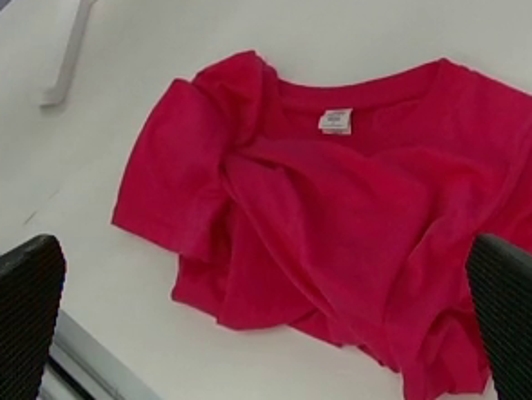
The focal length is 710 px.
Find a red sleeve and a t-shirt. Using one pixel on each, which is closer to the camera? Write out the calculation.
Red sleeve: pixel (172, 196), depth ≈ 59.3 cm
T-shirt: pixel (321, 212), depth ≈ 53.6 cm
Depths: 53.6 < 59.3
Closer to the camera: t-shirt
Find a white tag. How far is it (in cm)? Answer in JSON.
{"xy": [337, 122], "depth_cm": 61.7}
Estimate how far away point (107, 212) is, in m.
0.654
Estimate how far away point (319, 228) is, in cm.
52.1
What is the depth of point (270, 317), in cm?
53.1
